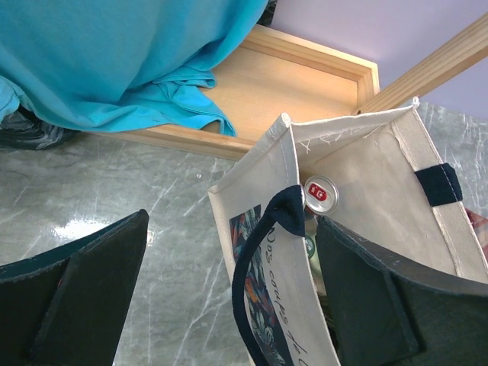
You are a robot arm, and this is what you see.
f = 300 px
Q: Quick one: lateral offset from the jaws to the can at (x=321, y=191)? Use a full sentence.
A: I need to move sideways to line up with the can at (x=321, y=191), and the move is 0.102 m to the right.
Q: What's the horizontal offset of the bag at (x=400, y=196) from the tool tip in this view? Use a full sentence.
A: The sideways correction needed to align the end effector with the bag at (x=400, y=196) is 0.173 m to the right.
